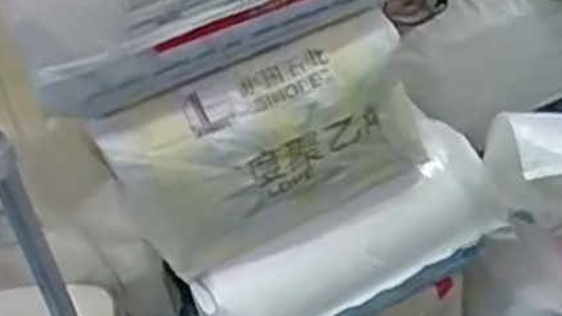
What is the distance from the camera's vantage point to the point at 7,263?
1.21m

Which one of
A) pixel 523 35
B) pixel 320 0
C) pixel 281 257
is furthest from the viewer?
pixel 523 35

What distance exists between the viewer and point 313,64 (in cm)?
91.7

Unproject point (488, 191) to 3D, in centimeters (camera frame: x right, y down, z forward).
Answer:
(24.2, 3.9, 106.1)

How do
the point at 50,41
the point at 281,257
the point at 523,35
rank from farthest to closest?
the point at 523,35 → the point at 281,257 → the point at 50,41

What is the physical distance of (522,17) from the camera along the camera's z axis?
1.10m

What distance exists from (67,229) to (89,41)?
54.1 centimetres

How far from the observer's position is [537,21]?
3.670 feet

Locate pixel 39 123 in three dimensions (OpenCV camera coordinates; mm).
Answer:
(-297, -43, 1163)

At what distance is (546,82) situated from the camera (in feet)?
3.91

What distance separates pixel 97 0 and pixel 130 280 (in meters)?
0.57

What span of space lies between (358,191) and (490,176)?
16.8cm

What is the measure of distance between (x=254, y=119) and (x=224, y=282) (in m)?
0.20

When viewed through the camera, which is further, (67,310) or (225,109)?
(67,310)

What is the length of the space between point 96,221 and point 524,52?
2.006 feet

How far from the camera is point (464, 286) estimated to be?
117.9 cm

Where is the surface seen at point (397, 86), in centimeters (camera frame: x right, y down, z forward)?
(12.3, -7.5, 96.5)

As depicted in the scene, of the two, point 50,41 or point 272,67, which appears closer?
point 50,41

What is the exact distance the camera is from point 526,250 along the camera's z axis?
1.14 meters

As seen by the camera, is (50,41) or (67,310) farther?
(67,310)

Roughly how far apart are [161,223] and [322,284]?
0.638 feet

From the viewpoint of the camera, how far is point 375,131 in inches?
38.22

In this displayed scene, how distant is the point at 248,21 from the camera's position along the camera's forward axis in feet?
2.81
